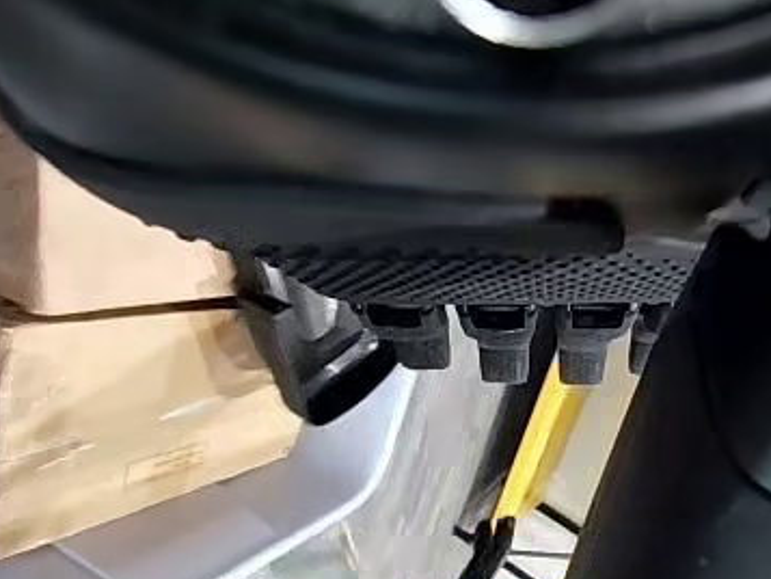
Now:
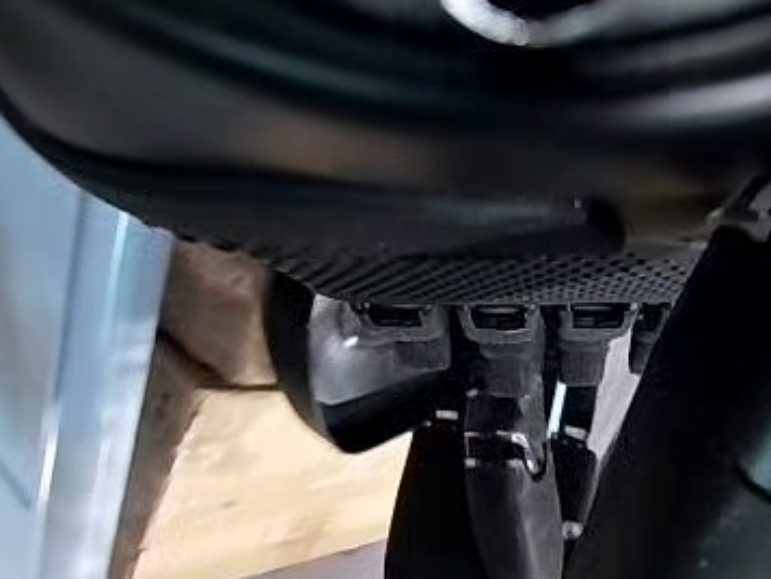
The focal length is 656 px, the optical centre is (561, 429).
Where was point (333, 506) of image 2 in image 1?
[196, 436]
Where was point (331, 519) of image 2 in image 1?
[198, 449]
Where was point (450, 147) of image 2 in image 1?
on the gripper
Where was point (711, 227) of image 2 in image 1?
on the gripper
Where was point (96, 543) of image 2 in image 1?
out of view
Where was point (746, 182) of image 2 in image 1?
on the gripper
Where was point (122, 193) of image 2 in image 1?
on the gripper
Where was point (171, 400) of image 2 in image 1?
out of view
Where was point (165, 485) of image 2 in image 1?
out of view
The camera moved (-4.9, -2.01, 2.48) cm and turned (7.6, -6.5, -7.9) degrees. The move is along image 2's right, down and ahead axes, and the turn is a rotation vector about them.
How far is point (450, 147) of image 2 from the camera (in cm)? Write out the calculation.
Same point in image 1: it moves with the camera, so can't triangulate
Depth ≈ 5.0 cm
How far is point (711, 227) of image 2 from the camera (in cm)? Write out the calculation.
Same point in image 1: it moves with the camera, so can't triangulate
Depth ≈ 6.1 cm
